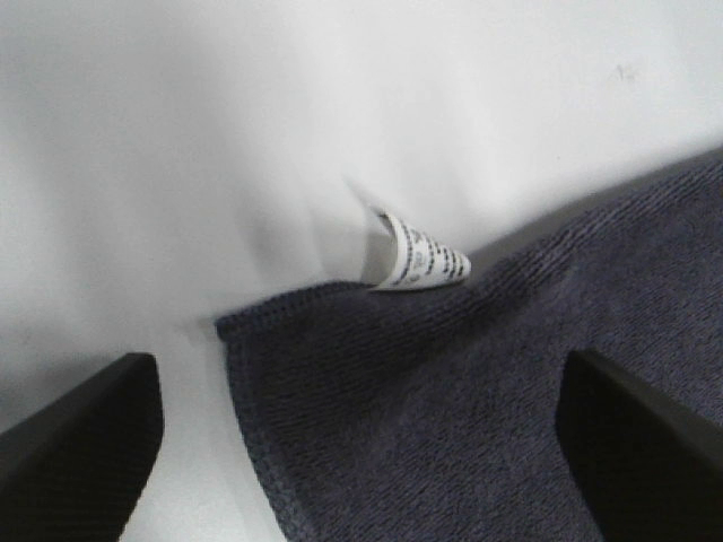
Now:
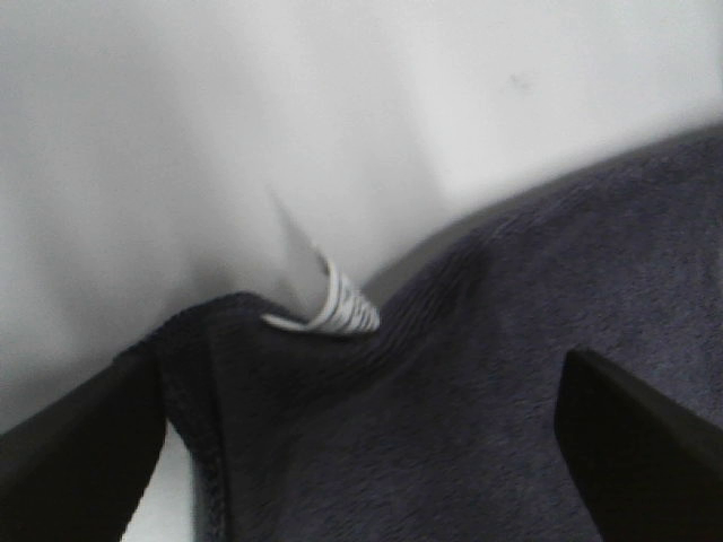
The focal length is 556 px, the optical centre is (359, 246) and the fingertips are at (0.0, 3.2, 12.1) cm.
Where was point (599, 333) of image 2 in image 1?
[700, 322]
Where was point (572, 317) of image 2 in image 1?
[675, 305]
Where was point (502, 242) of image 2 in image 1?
[614, 226]
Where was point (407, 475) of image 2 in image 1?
[520, 445]
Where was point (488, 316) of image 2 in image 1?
[599, 300]
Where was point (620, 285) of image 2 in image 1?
[721, 276]
